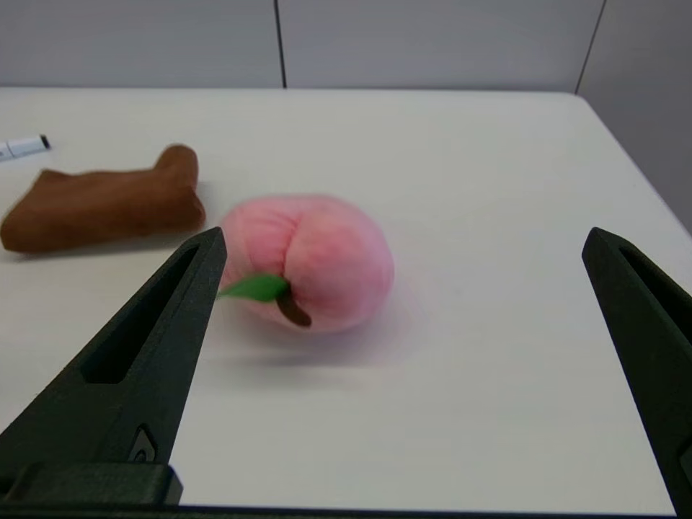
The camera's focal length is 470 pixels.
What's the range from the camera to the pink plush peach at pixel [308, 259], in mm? Roughly 258 millimetres
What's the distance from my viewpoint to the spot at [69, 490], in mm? Roughly 61 millimetres
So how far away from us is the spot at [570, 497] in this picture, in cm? Roughly 23.2 centimetres
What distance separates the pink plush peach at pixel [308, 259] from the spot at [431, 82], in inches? Roughly 17.8 inches
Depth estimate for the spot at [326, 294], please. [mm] Roughly 261 millimetres
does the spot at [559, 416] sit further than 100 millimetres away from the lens Yes
